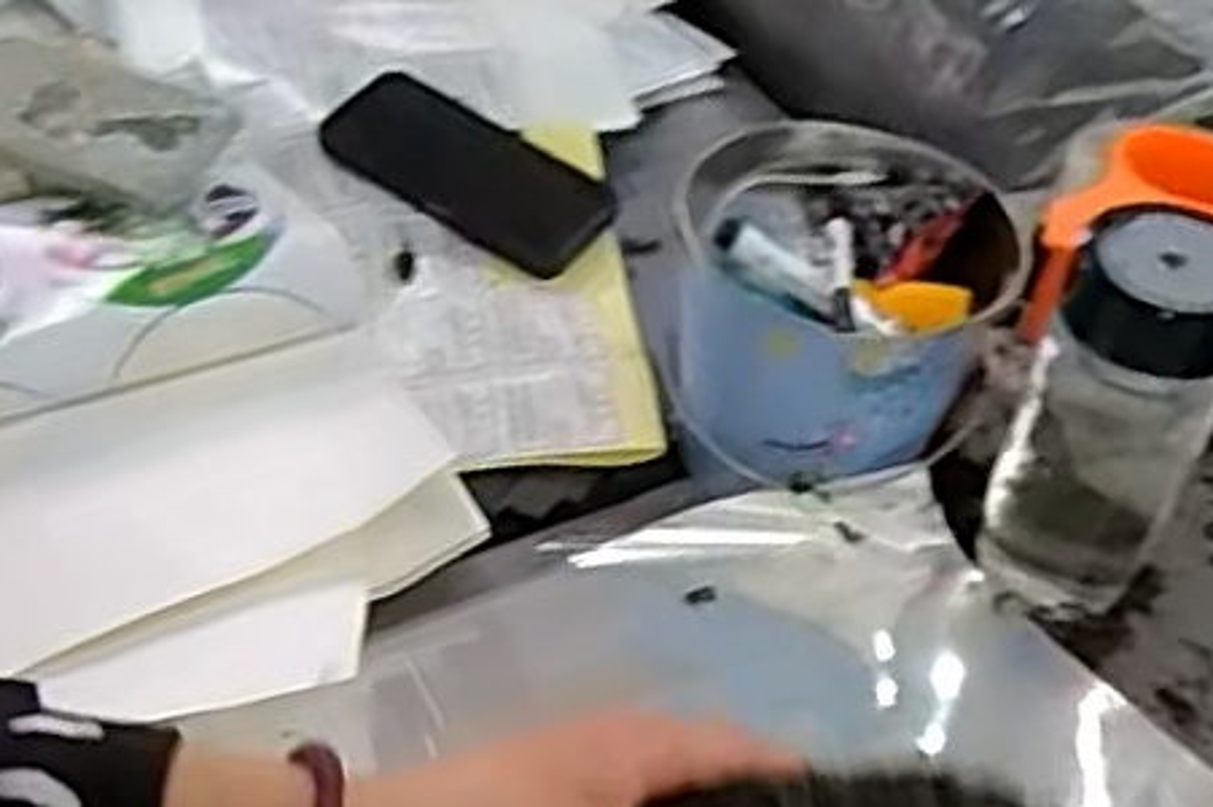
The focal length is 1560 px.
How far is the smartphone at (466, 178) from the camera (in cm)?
88.0
